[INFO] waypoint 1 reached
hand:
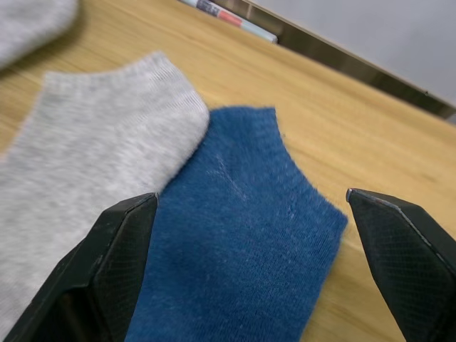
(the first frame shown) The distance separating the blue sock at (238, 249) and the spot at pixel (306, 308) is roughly 0.040 m.
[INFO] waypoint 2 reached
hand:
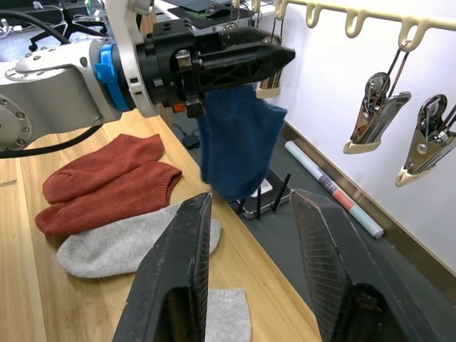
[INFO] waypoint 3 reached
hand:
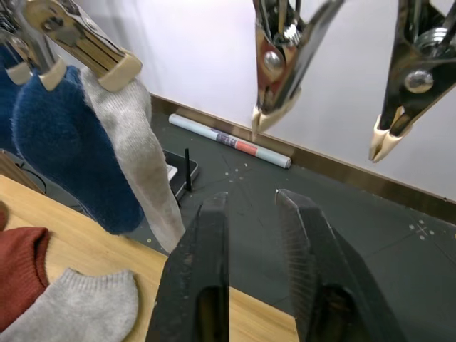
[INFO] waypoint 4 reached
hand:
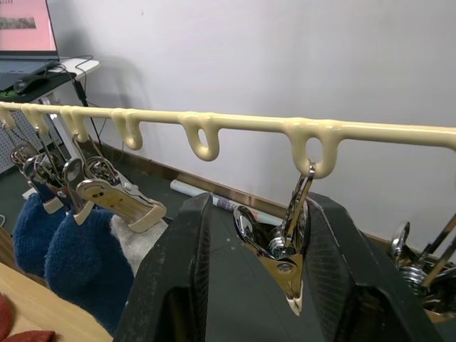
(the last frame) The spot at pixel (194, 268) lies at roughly 0.064 m from the camera.
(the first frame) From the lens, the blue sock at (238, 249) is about 0.131 m away.
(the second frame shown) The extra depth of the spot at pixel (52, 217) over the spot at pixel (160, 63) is 0.159 m.
